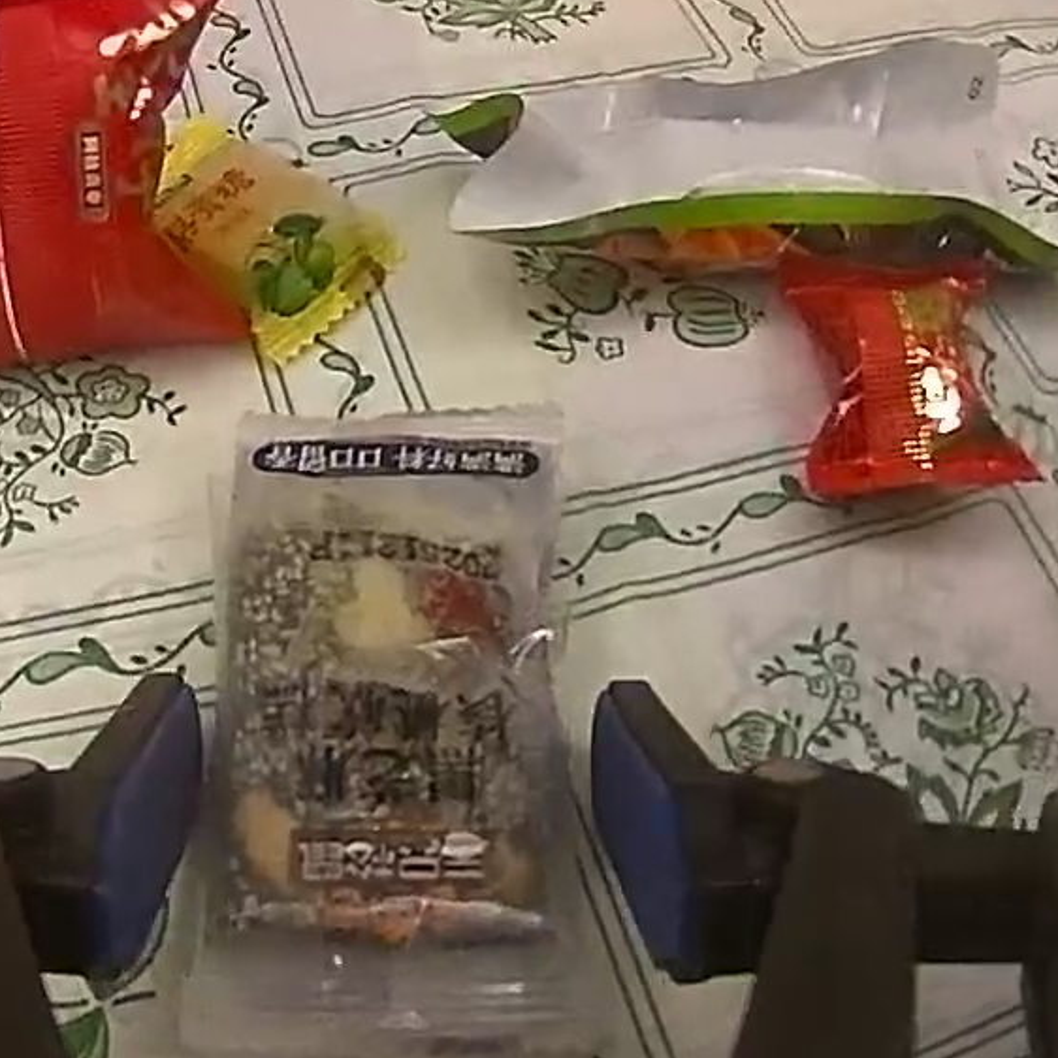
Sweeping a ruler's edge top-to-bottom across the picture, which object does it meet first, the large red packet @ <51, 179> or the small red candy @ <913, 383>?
the large red packet

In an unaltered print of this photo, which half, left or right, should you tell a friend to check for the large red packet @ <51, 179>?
left

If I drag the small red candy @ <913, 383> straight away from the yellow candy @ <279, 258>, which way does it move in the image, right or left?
right

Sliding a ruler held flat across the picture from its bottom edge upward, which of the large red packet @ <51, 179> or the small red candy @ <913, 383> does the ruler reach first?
the small red candy

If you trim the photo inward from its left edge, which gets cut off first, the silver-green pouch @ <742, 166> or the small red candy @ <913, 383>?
the silver-green pouch

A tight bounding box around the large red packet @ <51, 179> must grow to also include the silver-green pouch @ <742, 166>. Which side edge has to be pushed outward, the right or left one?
right

